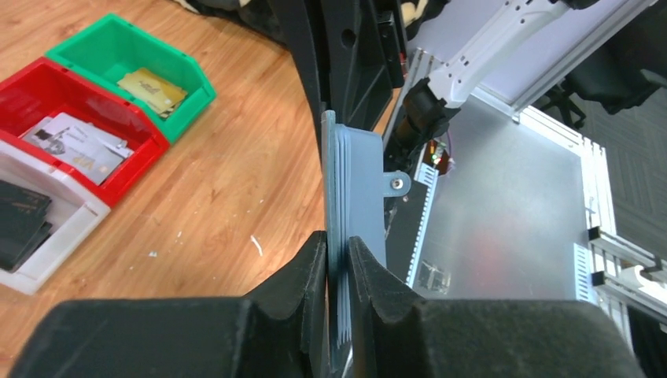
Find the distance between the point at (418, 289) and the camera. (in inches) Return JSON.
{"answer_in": 21.5}
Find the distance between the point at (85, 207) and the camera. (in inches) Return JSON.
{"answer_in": 15.9}
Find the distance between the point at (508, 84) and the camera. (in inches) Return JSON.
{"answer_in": 32.9}
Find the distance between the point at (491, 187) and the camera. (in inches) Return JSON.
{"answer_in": 28.0}
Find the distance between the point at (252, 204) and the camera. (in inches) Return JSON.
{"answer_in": 20.6}
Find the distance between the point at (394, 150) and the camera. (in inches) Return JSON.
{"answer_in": 25.9}
